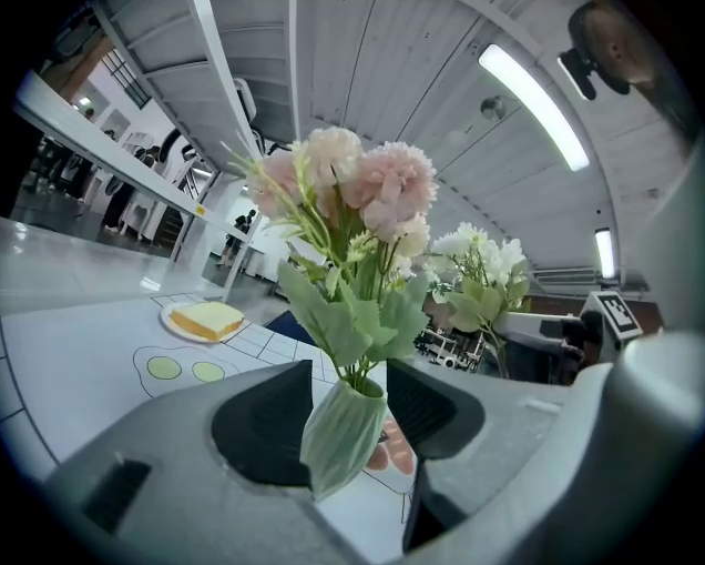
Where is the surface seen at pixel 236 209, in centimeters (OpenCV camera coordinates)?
(-307.7, -193.2, 369.3)

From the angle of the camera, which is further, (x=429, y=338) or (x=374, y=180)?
(x=429, y=338)

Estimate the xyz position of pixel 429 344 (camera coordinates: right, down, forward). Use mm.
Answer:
(2474, 2010, 4941)

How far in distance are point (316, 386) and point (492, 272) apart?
0.363 metres

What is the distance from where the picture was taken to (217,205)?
3.674ft

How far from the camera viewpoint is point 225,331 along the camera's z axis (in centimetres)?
26.7

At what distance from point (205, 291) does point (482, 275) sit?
4.213 feet

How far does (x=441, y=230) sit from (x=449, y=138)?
2.305 meters

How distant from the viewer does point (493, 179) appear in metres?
1.545

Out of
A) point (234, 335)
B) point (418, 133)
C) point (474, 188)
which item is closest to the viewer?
point (234, 335)

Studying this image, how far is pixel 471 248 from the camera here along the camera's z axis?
236 mm

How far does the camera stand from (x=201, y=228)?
3.551 ft

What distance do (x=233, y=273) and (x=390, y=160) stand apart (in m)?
1.392

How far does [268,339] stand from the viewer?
391 mm

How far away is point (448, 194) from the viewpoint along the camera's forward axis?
2097 millimetres

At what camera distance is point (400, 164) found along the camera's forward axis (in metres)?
0.091

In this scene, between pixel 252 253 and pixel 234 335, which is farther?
pixel 252 253
